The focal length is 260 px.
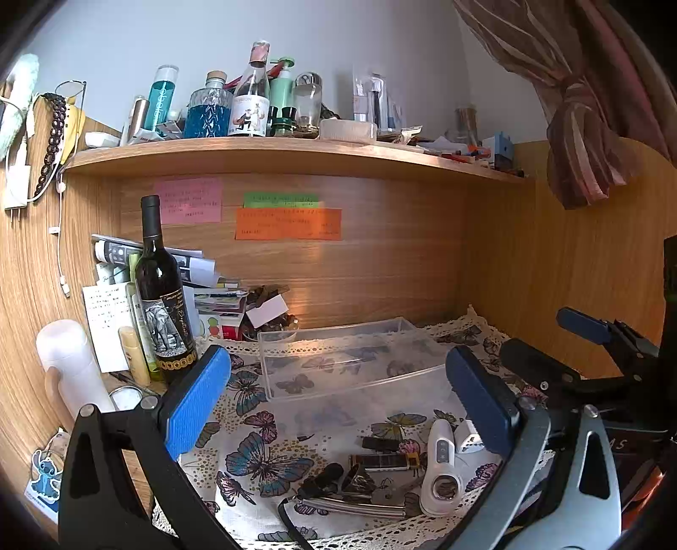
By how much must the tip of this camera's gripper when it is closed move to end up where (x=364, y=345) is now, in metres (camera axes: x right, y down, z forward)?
(0.051, 0.105, 0.362)

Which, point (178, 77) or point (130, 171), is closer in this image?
point (130, 171)

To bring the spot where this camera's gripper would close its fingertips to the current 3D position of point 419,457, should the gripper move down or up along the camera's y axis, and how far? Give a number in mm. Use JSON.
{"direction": "down", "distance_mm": 175}

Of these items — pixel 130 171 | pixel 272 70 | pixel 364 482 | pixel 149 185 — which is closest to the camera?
pixel 364 482

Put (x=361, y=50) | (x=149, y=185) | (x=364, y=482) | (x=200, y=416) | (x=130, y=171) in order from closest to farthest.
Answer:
(x=200, y=416), (x=364, y=482), (x=130, y=171), (x=149, y=185), (x=361, y=50)

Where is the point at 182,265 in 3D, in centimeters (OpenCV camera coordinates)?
(-23.1, -1.1, 33.5)

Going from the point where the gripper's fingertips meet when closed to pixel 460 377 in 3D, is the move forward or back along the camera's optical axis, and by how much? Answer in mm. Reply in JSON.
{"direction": "back", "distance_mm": 43}

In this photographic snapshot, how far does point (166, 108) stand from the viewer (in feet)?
0.92

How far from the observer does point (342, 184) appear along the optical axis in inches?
19.29

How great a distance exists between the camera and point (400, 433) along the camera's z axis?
0.896ft

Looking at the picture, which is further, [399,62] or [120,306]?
[399,62]

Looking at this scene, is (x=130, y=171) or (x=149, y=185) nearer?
(x=130, y=171)

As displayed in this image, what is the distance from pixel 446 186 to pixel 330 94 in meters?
0.33

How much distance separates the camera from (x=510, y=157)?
1.305ft

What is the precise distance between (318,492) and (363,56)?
0.77 m

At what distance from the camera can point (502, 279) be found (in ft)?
1.51

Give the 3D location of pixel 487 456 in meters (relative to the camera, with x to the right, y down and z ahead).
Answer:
(0.179, 0.220, 0.215)

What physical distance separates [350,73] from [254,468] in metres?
0.70

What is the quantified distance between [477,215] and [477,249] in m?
0.08

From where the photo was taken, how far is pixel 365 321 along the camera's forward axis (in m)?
0.58

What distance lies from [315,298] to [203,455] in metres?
0.38

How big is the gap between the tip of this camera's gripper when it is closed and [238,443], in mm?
228

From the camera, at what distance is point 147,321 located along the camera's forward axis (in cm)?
27.4

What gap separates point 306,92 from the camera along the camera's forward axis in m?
0.34

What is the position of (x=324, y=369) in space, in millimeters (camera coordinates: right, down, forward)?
(-24, 160, 414)

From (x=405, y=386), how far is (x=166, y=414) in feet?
1.22

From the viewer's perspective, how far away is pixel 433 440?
0.796 ft
